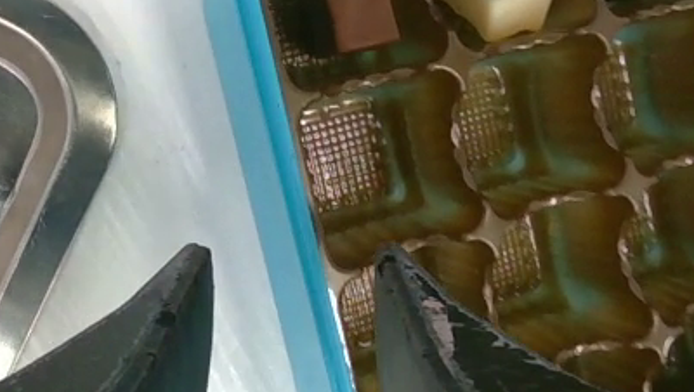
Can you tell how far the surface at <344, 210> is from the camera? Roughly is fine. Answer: Its depth is about 22 cm.
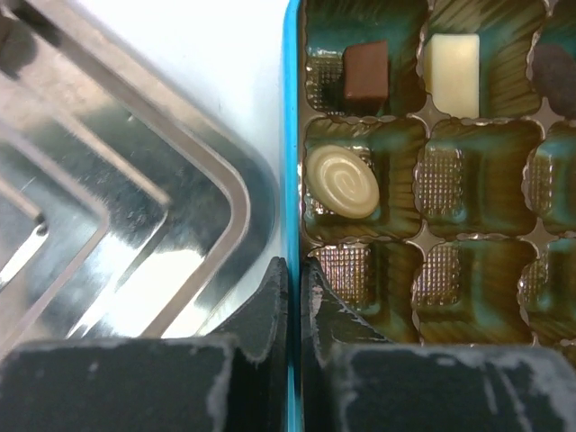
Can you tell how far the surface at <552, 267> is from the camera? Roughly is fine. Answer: Its depth is about 18 cm.
